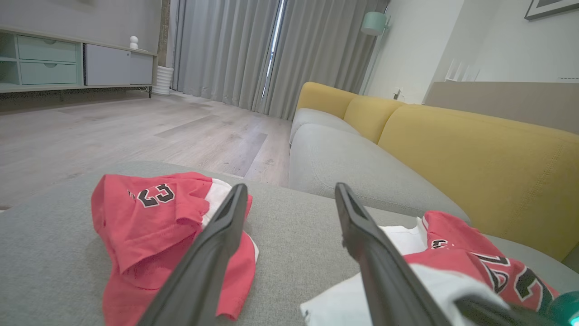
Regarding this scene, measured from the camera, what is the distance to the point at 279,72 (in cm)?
342.5

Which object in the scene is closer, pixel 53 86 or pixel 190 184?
pixel 190 184

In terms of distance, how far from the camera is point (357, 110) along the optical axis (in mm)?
2335

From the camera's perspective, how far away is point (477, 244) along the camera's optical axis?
27.3 centimetres

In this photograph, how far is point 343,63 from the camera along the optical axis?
338.0 centimetres

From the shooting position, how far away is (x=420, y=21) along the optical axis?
2102 millimetres

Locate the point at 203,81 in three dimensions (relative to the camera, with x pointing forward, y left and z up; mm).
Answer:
(3472, 1366, 1440)

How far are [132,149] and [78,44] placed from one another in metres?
1.06

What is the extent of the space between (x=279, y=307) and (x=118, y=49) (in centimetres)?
254.8

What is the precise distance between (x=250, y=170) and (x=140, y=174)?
3.404ft

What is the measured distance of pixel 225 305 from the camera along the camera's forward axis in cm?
17.8

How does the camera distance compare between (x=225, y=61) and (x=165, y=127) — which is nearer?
(x=165, y=127)

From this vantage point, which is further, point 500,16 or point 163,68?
point 163,68

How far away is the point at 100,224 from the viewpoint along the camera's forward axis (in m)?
0.21

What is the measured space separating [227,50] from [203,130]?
205.2 centimetres

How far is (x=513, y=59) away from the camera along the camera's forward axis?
52.43 inches

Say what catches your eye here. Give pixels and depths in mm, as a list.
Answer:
- pale sideboard [67,63]: 1484 mm
- red jersey [479,263]: 198 mm
- wooden floor [135,131]: 1500 mm
- grey sofa seat [344,154]: 896 mm

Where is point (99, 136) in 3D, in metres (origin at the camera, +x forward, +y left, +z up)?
(1.296, 1.150, 0.216)
